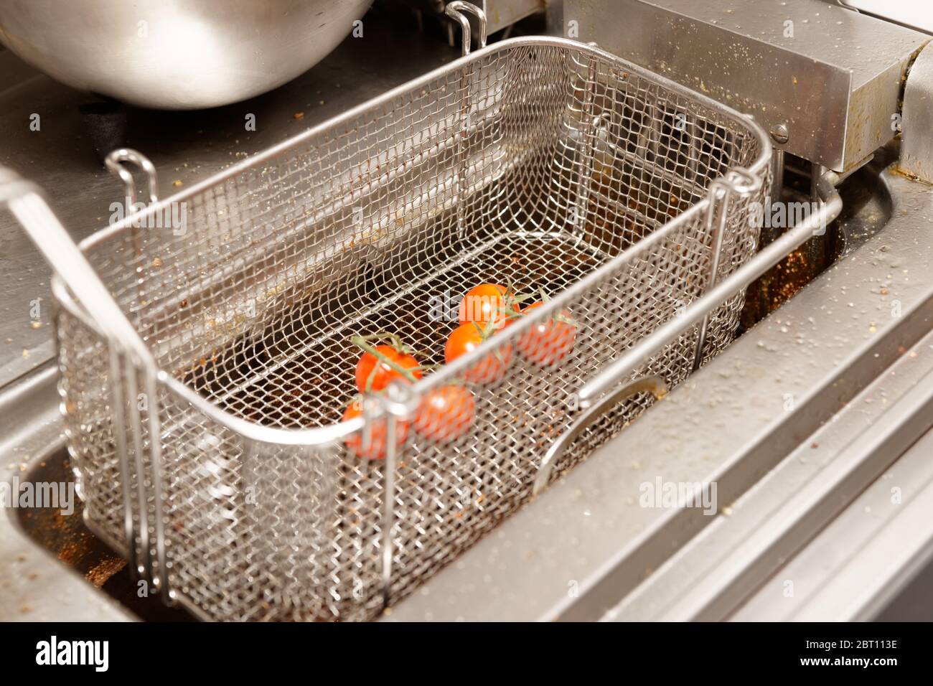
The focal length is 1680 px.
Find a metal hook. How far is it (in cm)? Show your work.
Pixel: (127, 174)
Edges: (113, 151), (158, 196)
Apparent span = sqrt((158 - 113)^2 + (196 - 151)^2) = 64 px
Physical span ≈ 2.6 cm
Distance = focal length * physical span / apparent span = 1680 * 2.6 / 64 = 68.2 cm
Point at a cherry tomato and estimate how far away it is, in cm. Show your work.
Pixel: (383, 369)
Edges: (357, 376), (417, 360)
Apparent span = sqrt((417 - 357)^2 + (376 - 360)^2) = 62 px
Physical span ≈ 2.8 cm
Distance = focal length * physical span / apparent span = 1680 * 2.8 / 62 = 75.9 cm
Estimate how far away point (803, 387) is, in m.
0.69
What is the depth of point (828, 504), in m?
0.68
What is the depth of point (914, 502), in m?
0.68
